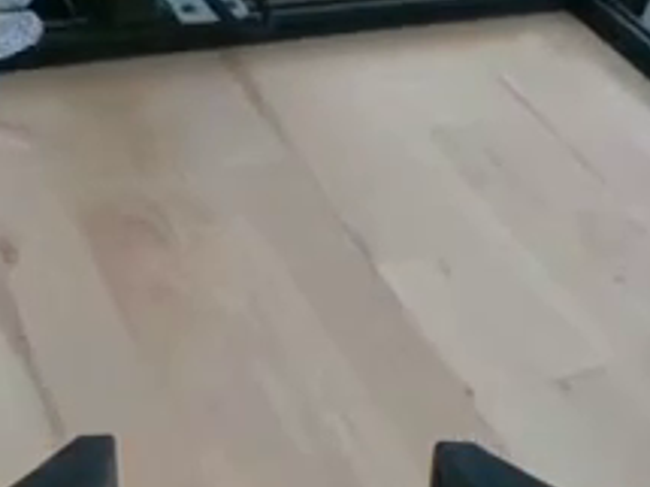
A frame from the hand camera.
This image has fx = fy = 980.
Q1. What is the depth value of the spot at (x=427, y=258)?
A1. Close to 54.0 cm.

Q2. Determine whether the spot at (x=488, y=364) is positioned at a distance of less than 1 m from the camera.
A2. Yes.

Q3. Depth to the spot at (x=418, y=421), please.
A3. The camera is 45.4 cm from the spot at (x=418, y=421).

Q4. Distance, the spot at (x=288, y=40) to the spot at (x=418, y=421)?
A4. Straight line: 31.8 cm.

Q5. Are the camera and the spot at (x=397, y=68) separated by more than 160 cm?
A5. No.

